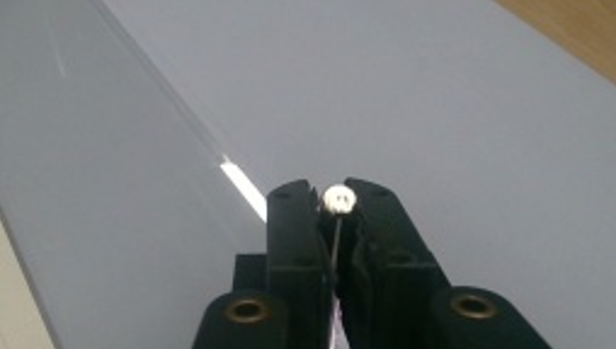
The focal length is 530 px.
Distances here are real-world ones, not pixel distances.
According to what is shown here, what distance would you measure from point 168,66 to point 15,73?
5.7 centimetres

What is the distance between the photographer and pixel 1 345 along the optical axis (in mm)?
129

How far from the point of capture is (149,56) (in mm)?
204

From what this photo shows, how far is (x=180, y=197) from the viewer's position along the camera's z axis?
164mm

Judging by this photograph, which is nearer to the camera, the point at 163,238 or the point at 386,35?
the point at 163,238

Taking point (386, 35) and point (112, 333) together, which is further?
point (386, 35)

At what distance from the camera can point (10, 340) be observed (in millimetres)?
130

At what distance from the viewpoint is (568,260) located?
0.162 meters

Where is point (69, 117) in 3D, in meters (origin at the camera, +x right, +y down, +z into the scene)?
(-0.084, -0.020, 0.181)

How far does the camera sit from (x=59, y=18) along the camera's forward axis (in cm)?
21.6

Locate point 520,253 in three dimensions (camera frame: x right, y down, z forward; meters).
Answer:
(0.064, 0.024, 0.162)

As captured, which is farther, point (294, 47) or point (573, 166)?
point (294, 47)

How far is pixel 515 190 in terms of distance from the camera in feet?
0.584

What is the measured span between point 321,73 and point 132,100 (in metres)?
0.072

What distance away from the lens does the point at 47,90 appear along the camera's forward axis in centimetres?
18.8

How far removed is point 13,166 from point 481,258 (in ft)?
0.492

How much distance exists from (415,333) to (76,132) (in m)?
0.144

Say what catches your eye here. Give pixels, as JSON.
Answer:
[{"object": "white-headed pin", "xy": [338, 197]}]
